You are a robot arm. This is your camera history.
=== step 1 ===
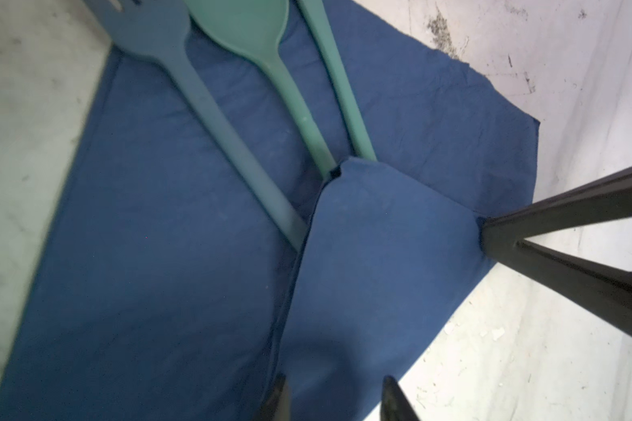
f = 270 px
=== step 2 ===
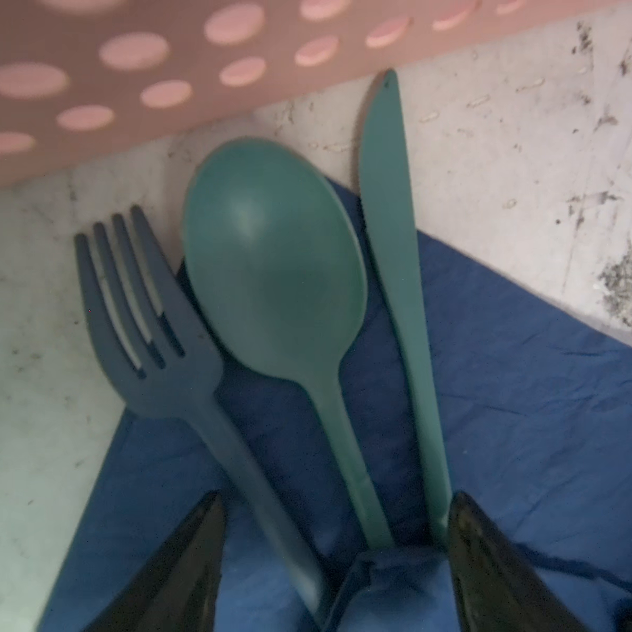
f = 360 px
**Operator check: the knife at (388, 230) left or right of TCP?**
right

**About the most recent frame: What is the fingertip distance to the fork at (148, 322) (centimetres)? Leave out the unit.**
6.5

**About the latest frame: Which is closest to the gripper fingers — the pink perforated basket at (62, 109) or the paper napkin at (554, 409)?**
paper napkin

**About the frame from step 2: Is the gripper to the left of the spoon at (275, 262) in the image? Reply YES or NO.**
NO

